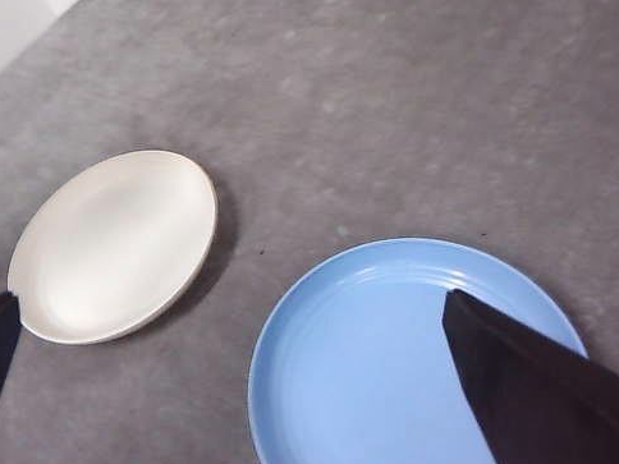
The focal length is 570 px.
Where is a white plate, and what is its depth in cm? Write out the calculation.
Pixel: (117, 242)
Edges: (30, 331), (197, 164)
Size in pixels = √((197 - 30)² + (331 - 164)²) = 236 px
Actual size ≈ 19.9 cm
Distance from the camera = focal length · actual size / size in pixels = 570 · 19.9 / 236 = 48.1 cm
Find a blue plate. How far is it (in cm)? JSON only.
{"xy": [388, 366], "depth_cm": 37.5}
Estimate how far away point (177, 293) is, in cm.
45.0
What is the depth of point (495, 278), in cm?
37.4
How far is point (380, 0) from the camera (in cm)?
62.4
